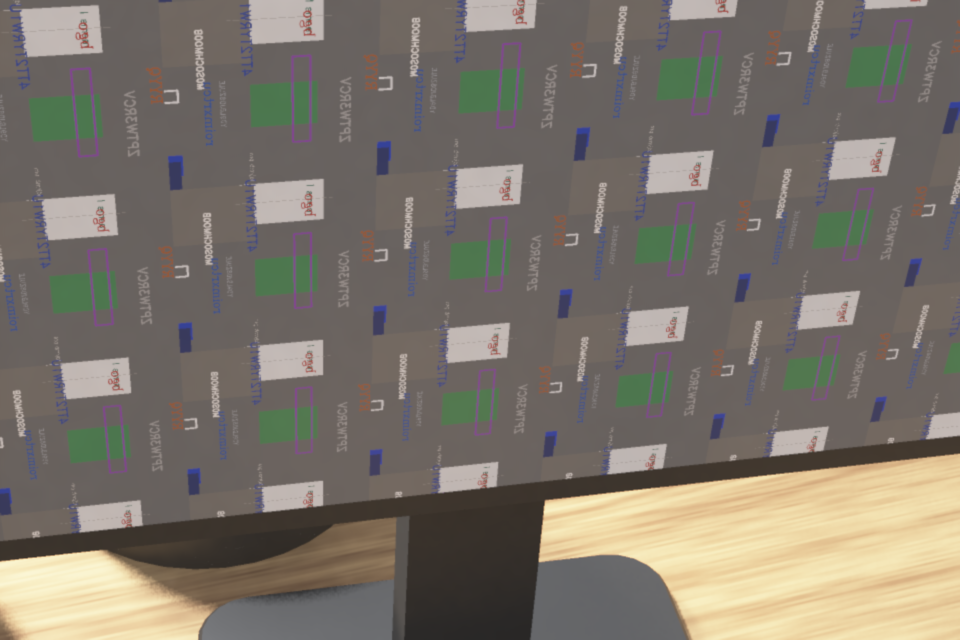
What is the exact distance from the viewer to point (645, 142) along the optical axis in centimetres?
59.9

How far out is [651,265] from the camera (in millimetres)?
633

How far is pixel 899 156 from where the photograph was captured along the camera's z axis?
62.7 centimetres

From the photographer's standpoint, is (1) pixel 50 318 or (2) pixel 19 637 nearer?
(1) pixel 50 318

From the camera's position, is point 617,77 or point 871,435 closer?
point 617,77

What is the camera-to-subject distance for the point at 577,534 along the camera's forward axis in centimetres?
87.5

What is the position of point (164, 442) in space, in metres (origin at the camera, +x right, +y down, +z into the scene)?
(-0.112, 0.044, 0.635)

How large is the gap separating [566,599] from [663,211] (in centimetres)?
26.8

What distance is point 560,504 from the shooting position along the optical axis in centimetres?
89.1

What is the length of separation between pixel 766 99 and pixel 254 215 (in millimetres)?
176

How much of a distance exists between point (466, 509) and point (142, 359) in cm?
15.6

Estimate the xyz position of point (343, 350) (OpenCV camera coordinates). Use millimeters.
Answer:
(-48, 11, 626)

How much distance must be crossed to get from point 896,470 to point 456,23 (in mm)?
464

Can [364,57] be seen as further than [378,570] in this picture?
No

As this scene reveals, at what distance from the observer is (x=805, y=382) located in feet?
2.248

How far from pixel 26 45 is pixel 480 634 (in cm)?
33.5

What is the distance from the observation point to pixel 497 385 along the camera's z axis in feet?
2.139

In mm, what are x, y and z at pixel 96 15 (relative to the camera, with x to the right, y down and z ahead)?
(-114, -90, 528)

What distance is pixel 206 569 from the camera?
843mm

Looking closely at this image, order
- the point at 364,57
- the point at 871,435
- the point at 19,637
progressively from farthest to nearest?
the point at 19,637 > the point at 871,435 > the point at 364,57

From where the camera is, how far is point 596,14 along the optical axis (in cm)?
56.5

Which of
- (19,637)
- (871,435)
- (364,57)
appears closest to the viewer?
(364,57)

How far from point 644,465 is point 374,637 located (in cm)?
17.7
